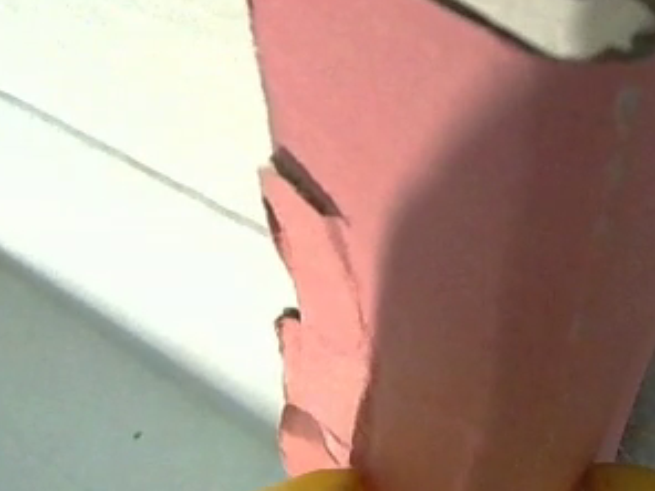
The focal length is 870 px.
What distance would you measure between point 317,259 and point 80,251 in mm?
99

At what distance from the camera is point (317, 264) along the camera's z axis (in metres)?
0.080

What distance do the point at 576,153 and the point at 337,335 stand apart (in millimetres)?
39

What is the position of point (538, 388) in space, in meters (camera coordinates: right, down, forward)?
(0.017, 0.011, 0.067)

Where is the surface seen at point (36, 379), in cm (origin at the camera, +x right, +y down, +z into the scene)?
(-6.2, 2.9, 20.2)

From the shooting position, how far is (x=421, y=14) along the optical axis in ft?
0.170

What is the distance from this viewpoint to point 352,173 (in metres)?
0.067

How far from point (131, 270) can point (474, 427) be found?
0.098 metres

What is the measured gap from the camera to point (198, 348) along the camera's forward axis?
16.3cm

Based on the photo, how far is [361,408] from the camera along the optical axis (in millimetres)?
88

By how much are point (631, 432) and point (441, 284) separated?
77mm

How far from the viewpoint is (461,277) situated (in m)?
0.063

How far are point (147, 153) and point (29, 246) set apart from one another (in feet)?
0.247

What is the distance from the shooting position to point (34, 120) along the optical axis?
138 millimetres

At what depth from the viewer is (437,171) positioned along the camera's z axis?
0.059 m

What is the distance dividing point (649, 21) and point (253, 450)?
142 millimetres

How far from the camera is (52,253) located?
0.180m

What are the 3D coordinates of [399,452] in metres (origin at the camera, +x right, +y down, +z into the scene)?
(0.007, 0.020, 0.085)
